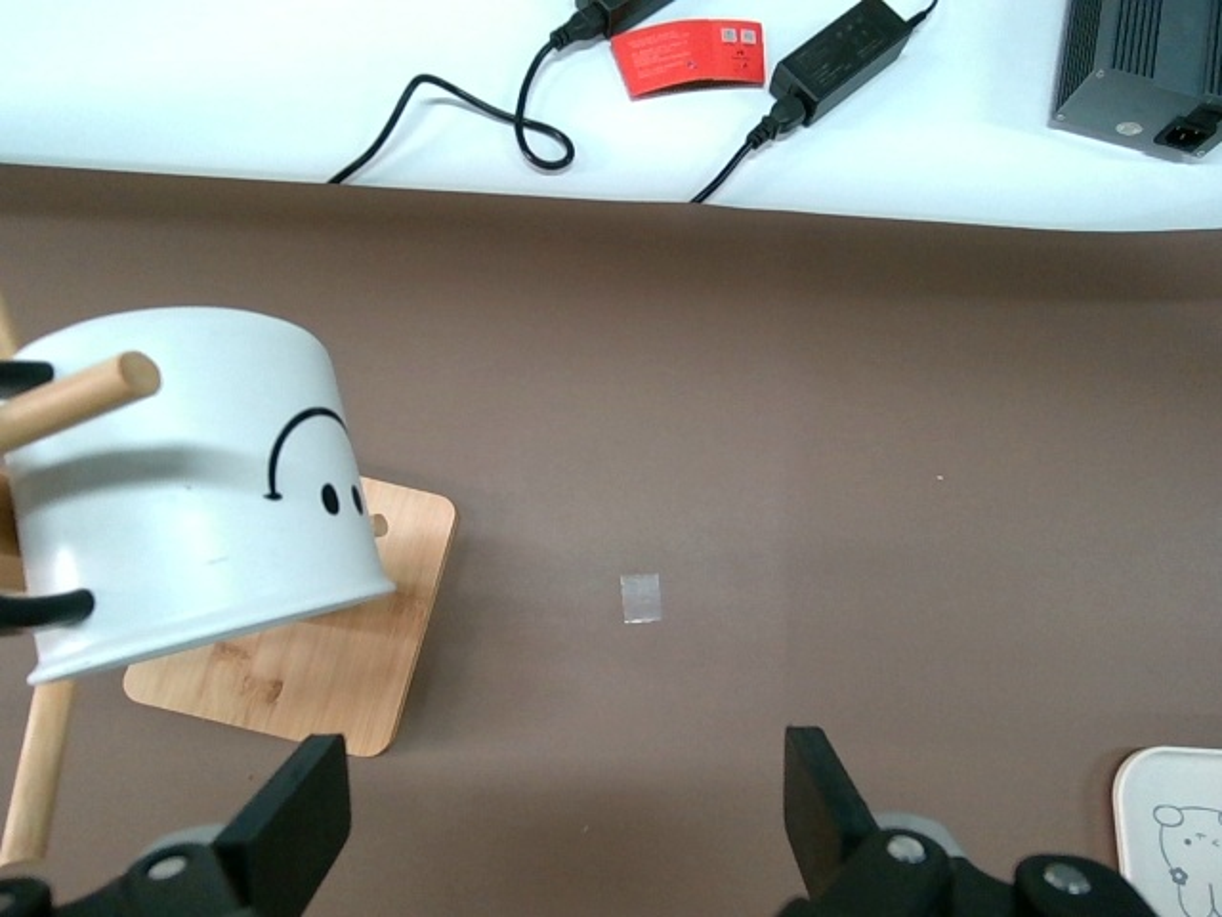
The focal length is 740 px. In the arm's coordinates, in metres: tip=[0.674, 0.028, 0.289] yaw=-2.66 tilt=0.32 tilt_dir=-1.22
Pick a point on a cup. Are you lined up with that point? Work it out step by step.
Cup: at (205, 507)
Where the gripper would land: (582, 680)
Offset right in the image ≈ -0.092 m
Offset up in the image ≈ 0.056 m
Image right, in the arm's axes = (cos(yaw), sin(yaw)) = (cos(-2.66), sin(-2.66)) = (-0.886, -0.463)
Image up, in the arm's axes = (-sin(yaw), cos(yaw)) = (0.463, -0.886)
Move = offset right × image right + offset up × image up = -0.092 × (-0.886, -0.463) + 0.056 × (0.463, -0.886) = (0.107, -0.007) m
Goal = tip + move = (0.674, 0.028) + (0.107, -0.007) = (0.781, 0.021) m
Length of the move = √(0.107² + (-0.007)²) = 0.107 m
Lined up (within 0.02 m)? 0.107 ≥ 0.02, so no
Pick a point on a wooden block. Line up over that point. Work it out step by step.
Wooden block: at (329, 673)
Where the gripper would land: (582, 680)
Offset right in the image ≈ -0.150 m
Offset up in the image ≈ 0.006 m
Image right, in the arm's axes = (cos(yaw), sin(yaw)) = (cos(-2.66), sin(-2.66)) = (-0.886, -0.463)
Image up, in the arm's axes = (-sin(yaw), cos(yaw)) = (0.463, -0.886)
Move = offset right × image right + offset up × image up = -0.150 × (-0.886, -0.463) + 0.006 × (0.463, -0.886) = (0.136, 0.064) m
Goal = tip + move = (0.674, 0.028) + (0.136, 0.064) = (0.810, 0.092) m
Length of the move = √(0.136² + 0.064²) = 0.150 m
Lined up already (within 0.02 m)? 0.150 ≥ 0.02, so no
